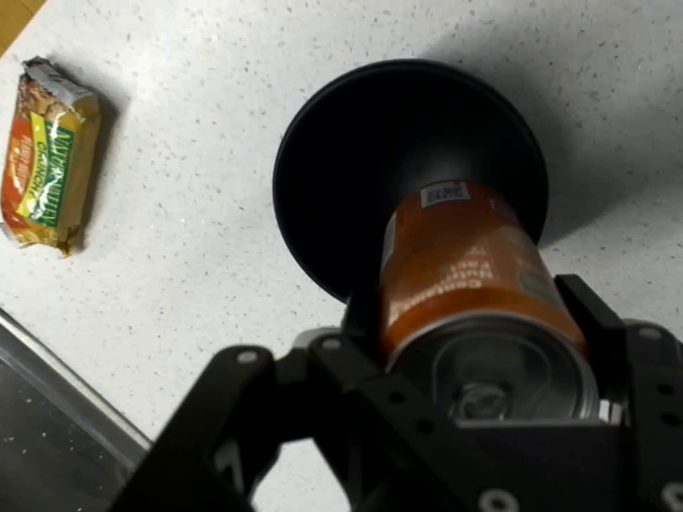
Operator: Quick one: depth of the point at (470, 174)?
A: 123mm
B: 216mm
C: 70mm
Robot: B: 216mm
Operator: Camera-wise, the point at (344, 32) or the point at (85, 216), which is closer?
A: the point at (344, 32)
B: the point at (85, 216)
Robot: A: the point at (344, 32)
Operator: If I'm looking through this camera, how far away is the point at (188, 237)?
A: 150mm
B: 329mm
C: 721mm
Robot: B: 329mm
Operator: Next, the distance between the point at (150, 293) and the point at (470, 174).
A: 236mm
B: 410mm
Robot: A: 236mm
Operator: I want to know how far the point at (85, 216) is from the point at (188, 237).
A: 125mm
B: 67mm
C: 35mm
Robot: B: 67mm
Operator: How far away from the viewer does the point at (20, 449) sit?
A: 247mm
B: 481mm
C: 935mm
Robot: B: 481mm
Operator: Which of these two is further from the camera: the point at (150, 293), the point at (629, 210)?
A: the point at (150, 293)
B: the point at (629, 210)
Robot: A: the point at (150, 293)
